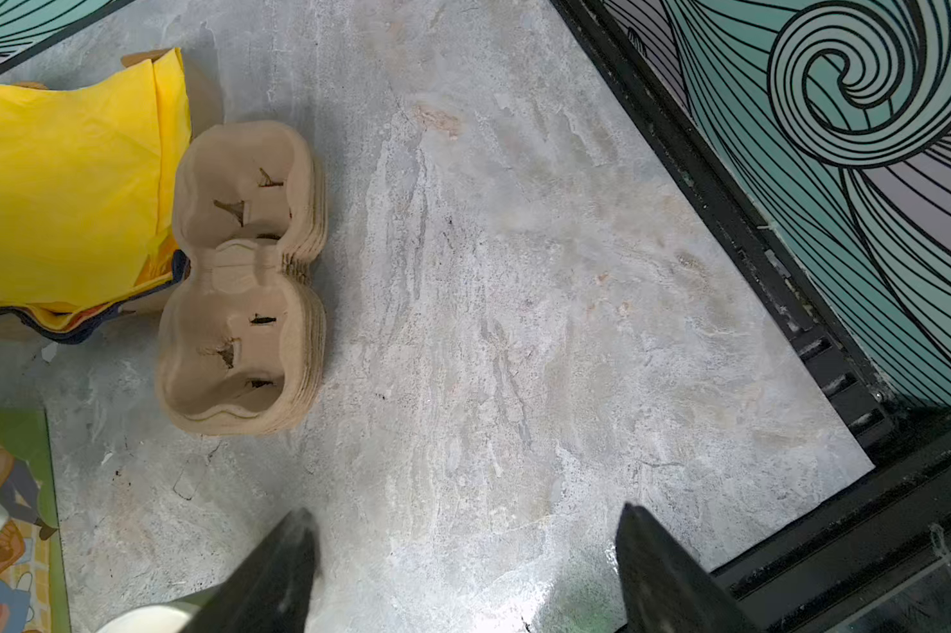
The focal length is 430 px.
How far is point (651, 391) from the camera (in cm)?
34.5
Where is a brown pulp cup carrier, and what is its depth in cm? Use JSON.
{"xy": [243, 323], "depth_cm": 34.2}
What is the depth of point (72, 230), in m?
0.37
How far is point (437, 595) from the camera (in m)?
0.32
